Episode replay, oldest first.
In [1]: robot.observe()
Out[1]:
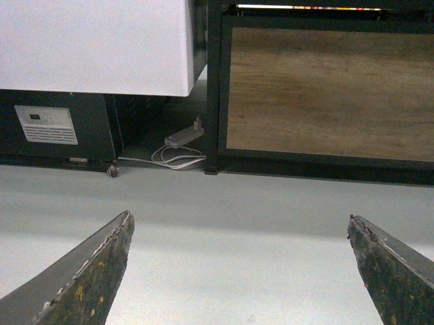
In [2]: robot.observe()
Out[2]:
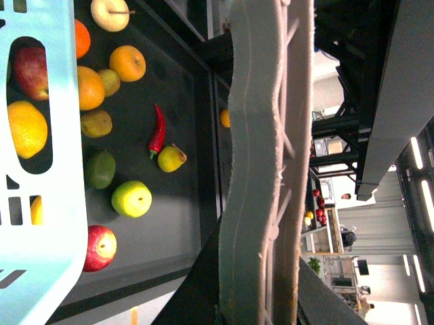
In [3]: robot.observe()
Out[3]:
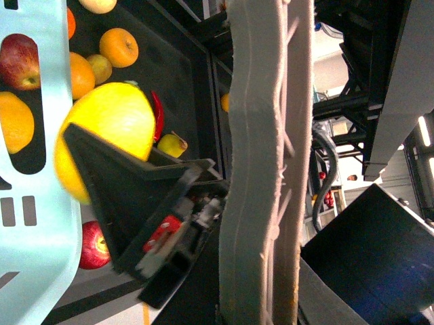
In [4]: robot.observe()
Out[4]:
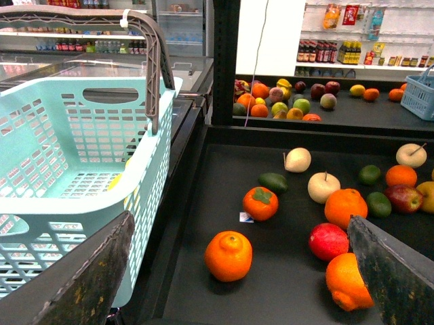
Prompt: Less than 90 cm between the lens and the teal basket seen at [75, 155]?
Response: Yep

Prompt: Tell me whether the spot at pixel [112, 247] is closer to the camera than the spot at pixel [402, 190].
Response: Yep

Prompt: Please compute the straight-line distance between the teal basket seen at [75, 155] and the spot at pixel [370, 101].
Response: 153.2 cm

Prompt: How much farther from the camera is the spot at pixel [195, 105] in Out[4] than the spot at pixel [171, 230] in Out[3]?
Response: 81.3 cm

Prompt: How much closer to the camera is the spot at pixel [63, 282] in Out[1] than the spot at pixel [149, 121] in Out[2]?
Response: 67.4 cm

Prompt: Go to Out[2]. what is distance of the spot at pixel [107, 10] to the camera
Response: 58.9 cm

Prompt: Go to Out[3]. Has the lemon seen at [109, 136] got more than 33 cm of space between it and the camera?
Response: Nope

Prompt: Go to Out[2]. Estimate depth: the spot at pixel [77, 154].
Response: 21.5 cm

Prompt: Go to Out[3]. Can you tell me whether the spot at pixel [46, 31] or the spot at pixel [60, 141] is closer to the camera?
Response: The spot at pixel [60, 141]

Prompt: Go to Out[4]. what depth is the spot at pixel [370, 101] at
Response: 150.4 cm

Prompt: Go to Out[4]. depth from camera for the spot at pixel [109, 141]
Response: 54.5 cm

